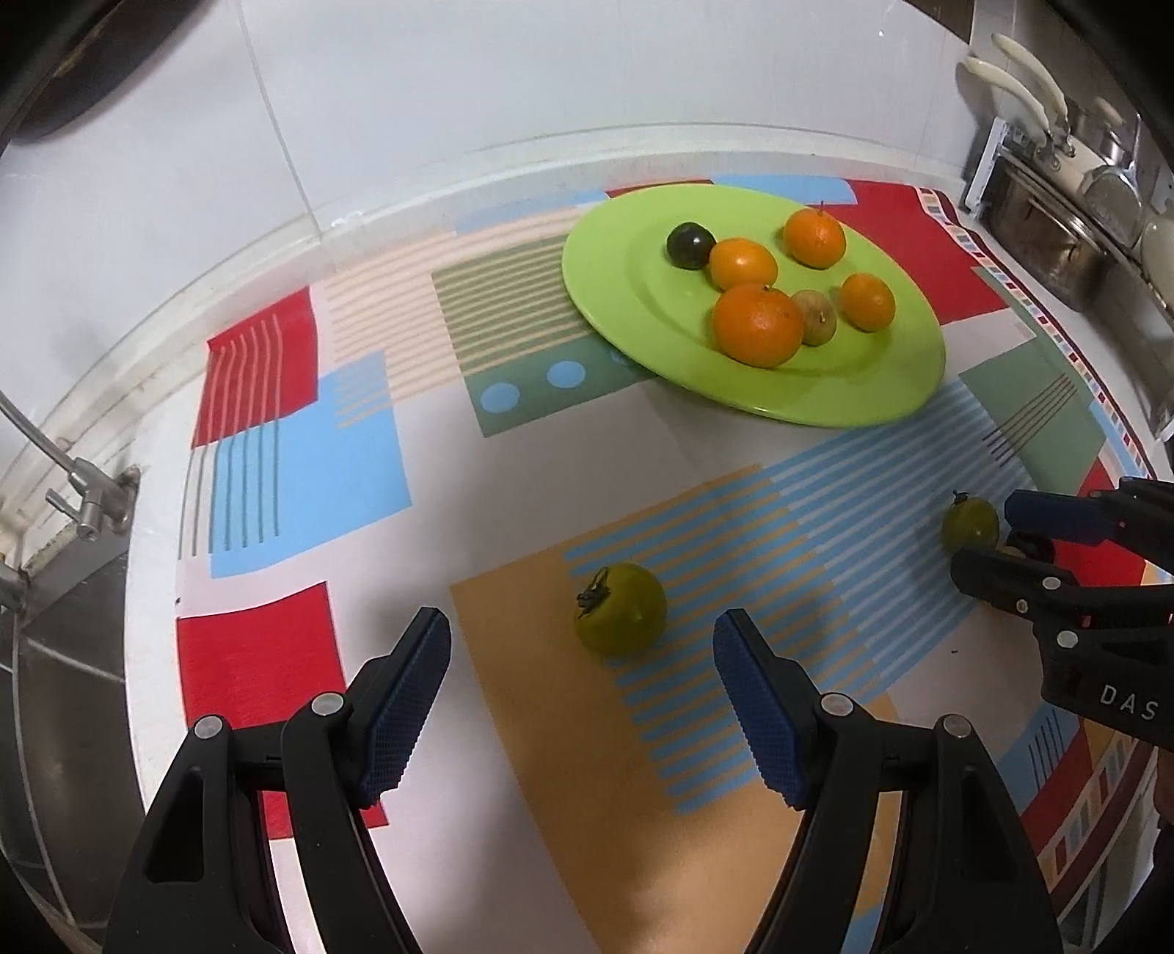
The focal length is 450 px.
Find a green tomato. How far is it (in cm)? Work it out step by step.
Location: (621, 614)
Opposite edges: (620, 563), (620, 655)
Apparent size = 655 - 563 = 92 px
Actual size ≈ 2.7 cm
Distance from the camera = focal length · actual size / apparent size = 450 · 2.7 / 92 = 13.2 cm
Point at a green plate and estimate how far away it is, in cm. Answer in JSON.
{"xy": [650, 306], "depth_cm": 20.0}
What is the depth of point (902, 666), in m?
0.125
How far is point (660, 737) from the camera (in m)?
0.124
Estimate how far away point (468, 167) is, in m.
0.221
